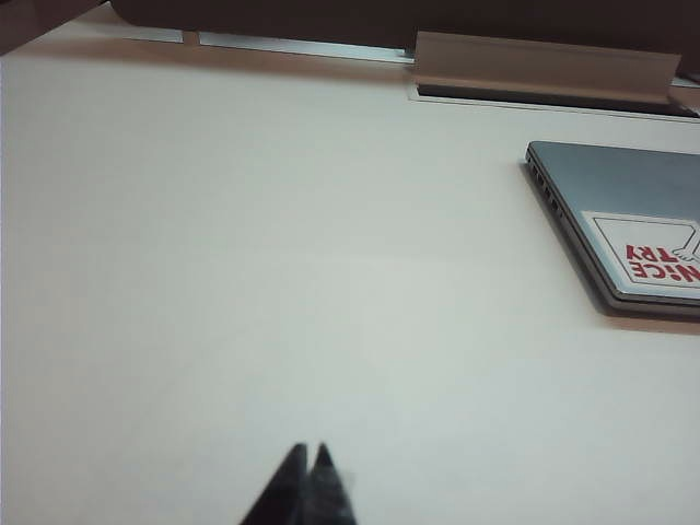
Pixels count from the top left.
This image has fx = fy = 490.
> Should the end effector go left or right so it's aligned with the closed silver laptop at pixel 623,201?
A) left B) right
B
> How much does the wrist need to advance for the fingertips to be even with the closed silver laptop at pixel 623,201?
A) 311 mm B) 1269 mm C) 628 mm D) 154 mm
A
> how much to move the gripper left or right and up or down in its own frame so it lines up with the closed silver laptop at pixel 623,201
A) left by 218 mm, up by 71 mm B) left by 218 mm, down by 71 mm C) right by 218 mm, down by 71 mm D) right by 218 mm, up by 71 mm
C
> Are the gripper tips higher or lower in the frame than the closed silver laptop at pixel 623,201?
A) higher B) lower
B
